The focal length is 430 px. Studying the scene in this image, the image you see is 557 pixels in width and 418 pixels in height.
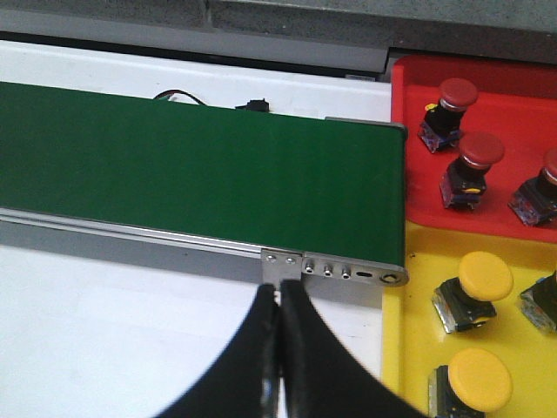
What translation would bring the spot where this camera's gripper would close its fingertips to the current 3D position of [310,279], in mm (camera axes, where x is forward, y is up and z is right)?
(274, -42, 28)

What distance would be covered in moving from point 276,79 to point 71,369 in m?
0.397

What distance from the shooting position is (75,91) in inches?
17.29

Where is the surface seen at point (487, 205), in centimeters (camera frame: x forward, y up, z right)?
(43.1, -0.7, 21.2)

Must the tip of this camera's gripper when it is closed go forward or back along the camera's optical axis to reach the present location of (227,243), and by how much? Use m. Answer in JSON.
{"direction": "forward", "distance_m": 0.219}

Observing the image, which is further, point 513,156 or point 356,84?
point 356,84

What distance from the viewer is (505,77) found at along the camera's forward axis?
513 mm

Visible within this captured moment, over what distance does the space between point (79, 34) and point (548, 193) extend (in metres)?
0.596

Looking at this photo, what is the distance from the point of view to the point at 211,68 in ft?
1.883

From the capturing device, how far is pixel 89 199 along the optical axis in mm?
359

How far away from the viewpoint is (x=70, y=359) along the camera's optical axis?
352 mm

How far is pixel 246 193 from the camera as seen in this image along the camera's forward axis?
361 millimetres

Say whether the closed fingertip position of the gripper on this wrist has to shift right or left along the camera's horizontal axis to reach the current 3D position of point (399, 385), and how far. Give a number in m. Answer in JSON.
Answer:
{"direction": "right", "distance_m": 0.088}

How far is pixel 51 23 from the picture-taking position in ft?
1.925

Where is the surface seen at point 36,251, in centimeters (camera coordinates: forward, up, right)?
(41.3, -5.0, -22.9)

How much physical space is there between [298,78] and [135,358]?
382 millimetres

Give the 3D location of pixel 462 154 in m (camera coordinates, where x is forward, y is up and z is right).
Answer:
(0.382, 0.039, 0.165)

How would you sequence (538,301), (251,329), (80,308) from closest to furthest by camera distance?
1. (251,329)
2. (538,301)
3. (80,308)

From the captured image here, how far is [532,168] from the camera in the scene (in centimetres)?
46.1

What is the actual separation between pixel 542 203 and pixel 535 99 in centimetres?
19.9

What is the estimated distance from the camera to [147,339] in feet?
1.183

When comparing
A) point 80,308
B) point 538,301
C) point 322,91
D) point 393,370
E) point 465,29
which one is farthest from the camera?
point 322,91

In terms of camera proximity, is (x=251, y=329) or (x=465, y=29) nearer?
(x=251, y=329)

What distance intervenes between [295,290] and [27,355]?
0.341 m

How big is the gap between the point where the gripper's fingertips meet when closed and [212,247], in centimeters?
23.0

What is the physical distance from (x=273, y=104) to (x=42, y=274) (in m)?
0.312

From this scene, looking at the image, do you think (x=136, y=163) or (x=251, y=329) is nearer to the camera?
(x=251, y=329)
